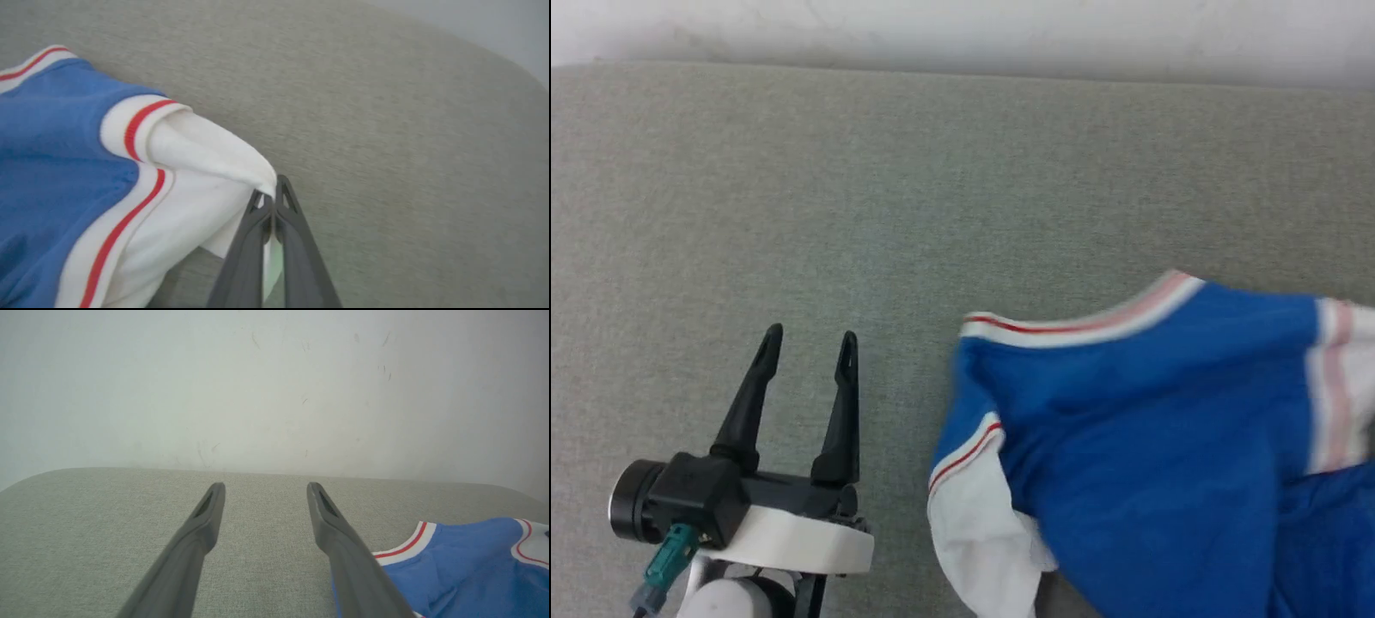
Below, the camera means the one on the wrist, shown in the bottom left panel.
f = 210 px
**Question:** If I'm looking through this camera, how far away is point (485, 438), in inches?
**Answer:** 21.9 in

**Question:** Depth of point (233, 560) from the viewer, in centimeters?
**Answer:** 21.7 cm

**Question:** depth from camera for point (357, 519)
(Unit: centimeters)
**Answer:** 29.3 cm

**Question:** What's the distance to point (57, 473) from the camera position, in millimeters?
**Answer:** 366 mm

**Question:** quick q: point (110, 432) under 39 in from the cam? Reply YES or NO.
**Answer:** YES

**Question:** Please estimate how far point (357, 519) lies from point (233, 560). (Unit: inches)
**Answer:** 6.9 in

